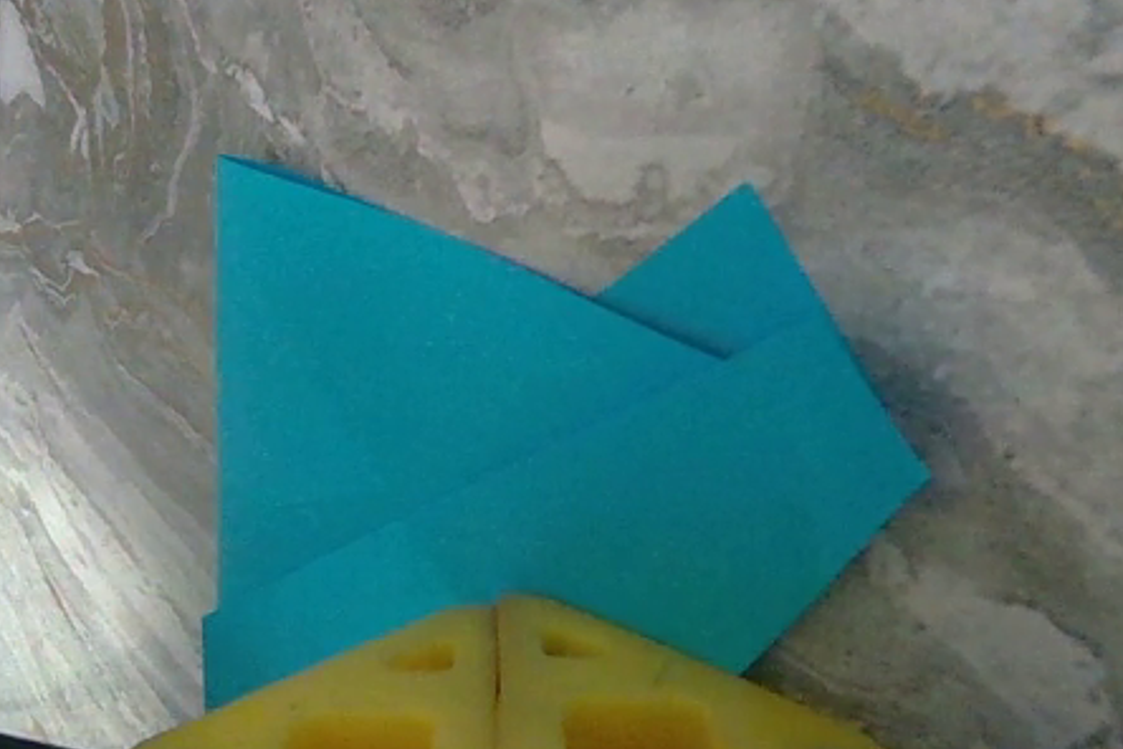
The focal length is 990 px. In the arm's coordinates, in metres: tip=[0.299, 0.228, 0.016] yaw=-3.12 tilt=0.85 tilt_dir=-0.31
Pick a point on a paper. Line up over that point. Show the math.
Paper: pixel (663, 454)
Spot straight below the gripper: (524, 637)
Offset right in the image ≈ 0.018 m
Offset up in the image ≈ 0.025 m
Image right, in the arm's axes = (cos(yaw), sin(yaw)) = (cos(-3.12), sin(-3.12)) = (-1.000, -0.022)
Image up, in the arm's axes = (-sin(yaw), cos(yaw)) = (0.022, -1.000)
Move = offset right * image right + offset up * image up = 0.018 * (-1.000, -0.022) + 0.025 * (0.022, -1.000) = (-0.017, -0.025) m
Goal = tip + move = (0.299, 0.228) + (-0.017, -0.025) = (0.282, 0.203) m
Length of the move = sqrt((-0.017)^2 + (-0.025)^2) = 0.030 m
Lined up to begin with (within 0.02 m)? 0.030 >= 0.02, so no
